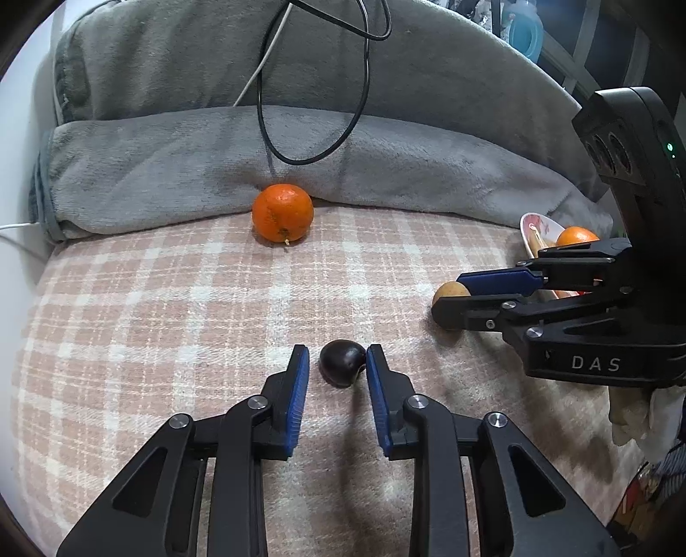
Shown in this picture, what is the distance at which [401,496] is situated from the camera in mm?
94

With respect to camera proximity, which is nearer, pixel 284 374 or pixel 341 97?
pixel 284 374

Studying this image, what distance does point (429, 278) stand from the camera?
18.3 centimetres

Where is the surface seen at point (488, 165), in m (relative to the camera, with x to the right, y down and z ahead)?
(0.154, -0.121, 0.216)

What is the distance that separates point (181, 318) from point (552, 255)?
0.760ft

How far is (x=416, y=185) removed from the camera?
0.209m

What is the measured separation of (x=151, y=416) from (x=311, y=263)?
133 mm

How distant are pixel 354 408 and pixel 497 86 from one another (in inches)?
12.14

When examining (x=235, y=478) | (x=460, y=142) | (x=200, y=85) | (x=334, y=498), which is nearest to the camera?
(x=235, y=478)

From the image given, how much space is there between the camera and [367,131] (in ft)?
0.582

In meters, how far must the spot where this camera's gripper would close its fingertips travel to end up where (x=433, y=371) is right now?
0.059

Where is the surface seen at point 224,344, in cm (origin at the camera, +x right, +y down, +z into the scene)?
(-6.0, 3.2, 12.8)

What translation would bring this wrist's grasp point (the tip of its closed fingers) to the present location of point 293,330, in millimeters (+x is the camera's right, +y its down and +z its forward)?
(-24, -10, 10)

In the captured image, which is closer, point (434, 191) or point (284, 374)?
point (284, 374)

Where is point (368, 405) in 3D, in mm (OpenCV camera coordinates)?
(15, 61, 124)

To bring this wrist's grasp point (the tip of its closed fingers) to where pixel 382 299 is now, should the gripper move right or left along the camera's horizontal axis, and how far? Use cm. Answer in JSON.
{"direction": "right", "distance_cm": 2.8}

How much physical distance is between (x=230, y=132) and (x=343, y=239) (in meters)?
0.120

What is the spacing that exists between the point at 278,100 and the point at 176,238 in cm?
13.8

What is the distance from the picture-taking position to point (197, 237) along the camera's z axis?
0.547 feet

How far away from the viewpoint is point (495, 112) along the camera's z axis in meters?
0.199

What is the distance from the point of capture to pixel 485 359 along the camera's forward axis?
15.0 centimetres

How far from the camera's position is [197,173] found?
160mm

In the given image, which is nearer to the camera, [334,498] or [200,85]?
[334,498]

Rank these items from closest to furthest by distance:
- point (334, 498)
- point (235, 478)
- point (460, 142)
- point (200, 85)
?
point (235, 478), point (334, 498), point (200, 85), point (460, 142)

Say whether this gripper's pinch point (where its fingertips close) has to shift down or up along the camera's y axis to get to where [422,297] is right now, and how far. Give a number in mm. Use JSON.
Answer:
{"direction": "up", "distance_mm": 26}

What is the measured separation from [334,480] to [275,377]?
58mm

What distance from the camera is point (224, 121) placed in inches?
6.28
